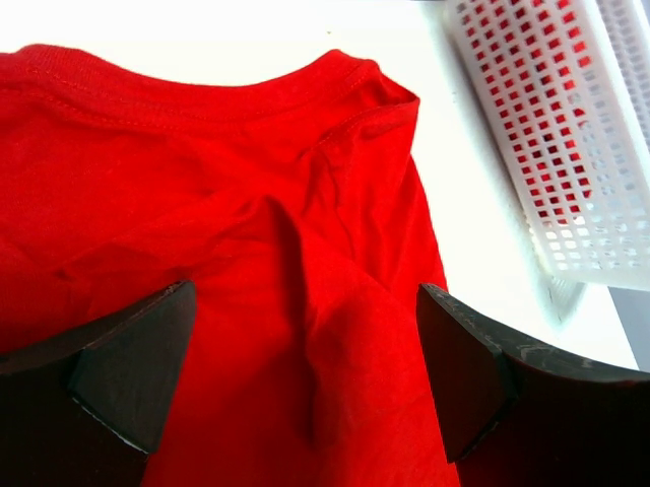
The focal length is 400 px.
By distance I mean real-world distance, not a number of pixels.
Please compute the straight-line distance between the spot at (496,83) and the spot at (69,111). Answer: 32 centimetres
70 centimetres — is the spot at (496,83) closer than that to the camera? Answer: yes
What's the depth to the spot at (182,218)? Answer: 15 centimetres
